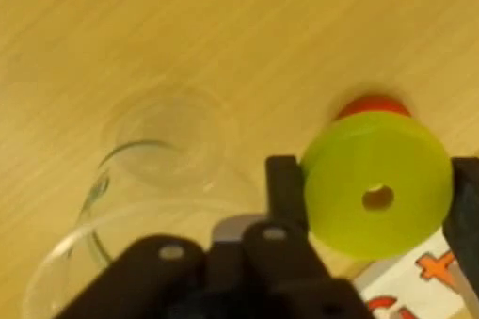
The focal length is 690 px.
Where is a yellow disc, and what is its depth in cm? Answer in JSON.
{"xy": [376, 217], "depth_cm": 16.3}
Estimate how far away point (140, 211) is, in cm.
32.5
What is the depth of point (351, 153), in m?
0.159
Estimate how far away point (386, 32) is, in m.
0.298
